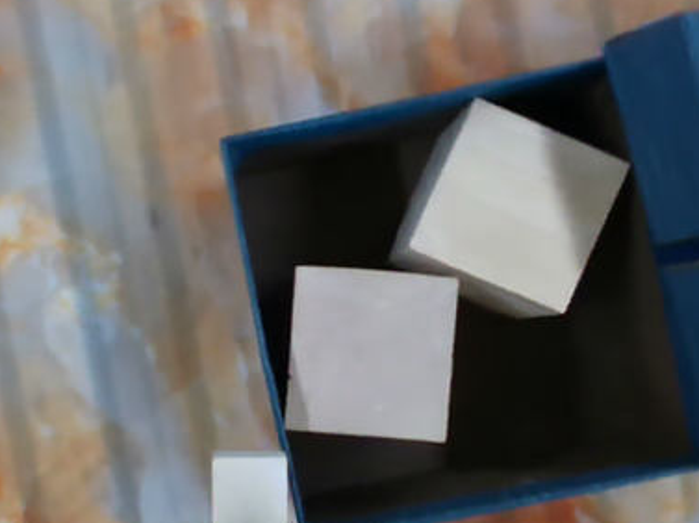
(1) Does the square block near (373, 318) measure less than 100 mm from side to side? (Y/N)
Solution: Y
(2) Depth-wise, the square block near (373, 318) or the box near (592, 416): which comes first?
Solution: the square block
